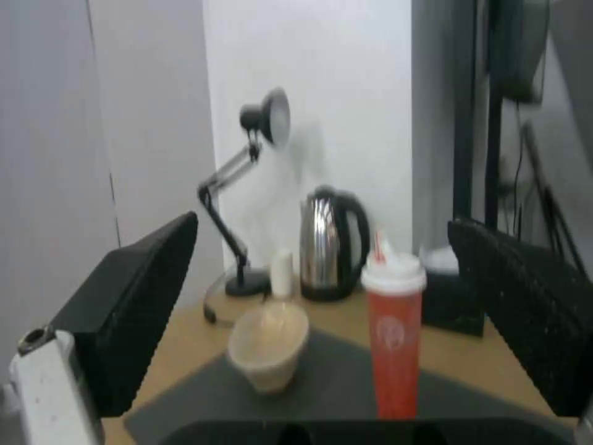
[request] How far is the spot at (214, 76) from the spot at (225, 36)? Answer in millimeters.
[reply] 136mm.
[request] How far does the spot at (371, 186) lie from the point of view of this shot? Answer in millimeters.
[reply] 865mm.
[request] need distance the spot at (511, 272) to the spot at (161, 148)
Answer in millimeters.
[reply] 1289mm.
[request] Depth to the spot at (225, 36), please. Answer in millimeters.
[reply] 1163mm.
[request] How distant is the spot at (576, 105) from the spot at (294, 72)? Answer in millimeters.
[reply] 1471mm.
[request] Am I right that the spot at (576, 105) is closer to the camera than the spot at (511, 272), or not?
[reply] No.
